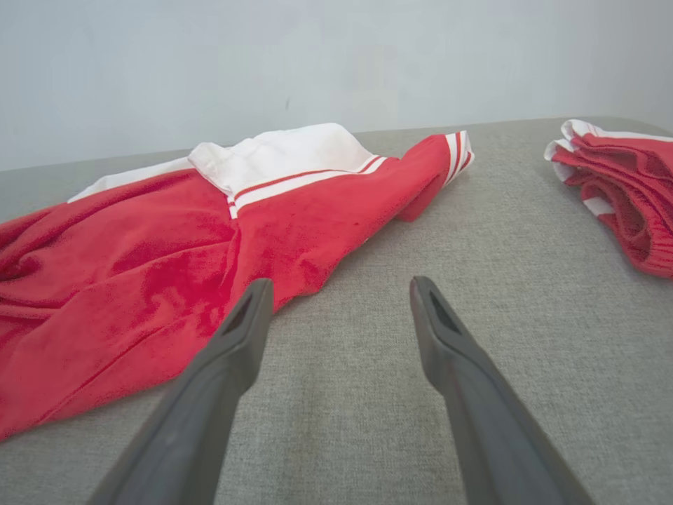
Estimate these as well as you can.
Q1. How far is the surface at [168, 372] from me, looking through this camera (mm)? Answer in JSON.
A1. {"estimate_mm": 176}

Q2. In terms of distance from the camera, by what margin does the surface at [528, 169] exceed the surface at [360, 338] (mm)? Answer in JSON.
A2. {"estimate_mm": 107}

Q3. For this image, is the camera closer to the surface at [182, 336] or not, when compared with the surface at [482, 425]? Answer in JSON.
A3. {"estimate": false}

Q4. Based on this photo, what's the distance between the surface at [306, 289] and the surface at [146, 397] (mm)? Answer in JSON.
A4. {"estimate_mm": 103}

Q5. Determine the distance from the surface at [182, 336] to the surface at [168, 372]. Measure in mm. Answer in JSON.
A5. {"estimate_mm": 20}

